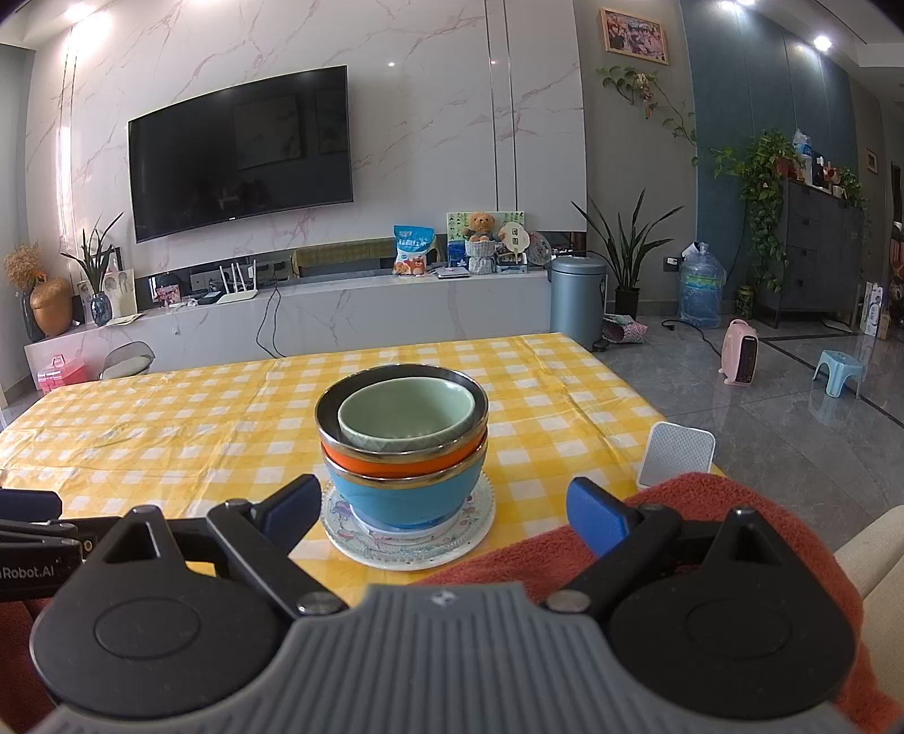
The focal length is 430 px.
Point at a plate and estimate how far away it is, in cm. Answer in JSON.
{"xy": [378, 549], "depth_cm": 28.5}
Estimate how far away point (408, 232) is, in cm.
194.0
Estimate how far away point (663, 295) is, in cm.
222.4
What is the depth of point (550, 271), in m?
1.779
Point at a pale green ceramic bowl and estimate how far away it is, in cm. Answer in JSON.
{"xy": [406, 414], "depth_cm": 31.8}
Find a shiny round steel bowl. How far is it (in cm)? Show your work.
Pixel: (327, 406)
Opposite edges: (315, 416), (487, 411)
Size in the image = sqrt((487 - 315)^2 + (416 - 411)^2) = 172 px
Physical size: about 11.5 cm
Depth = focal length * physical size / size in the image = 430 * 11.5 / 172 = 28.8 cm
